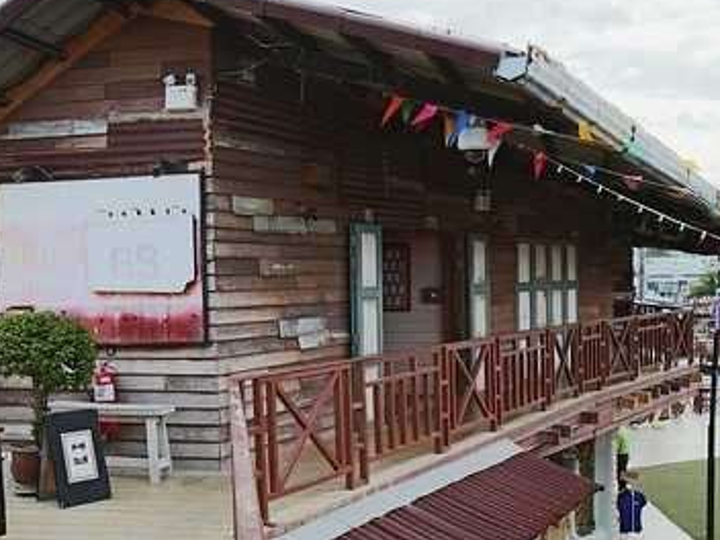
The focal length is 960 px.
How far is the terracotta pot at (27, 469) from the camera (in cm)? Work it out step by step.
Edges: (24, 445), (29, 493)
Real size ~ 39.8 cm
Size in the image = sqrt((29 - 24)**2 + (493 - 445)**2) = 48 px
Depth = focal length * real size / size in the image = 960 * 39.8 / 48 = 796.0 cm
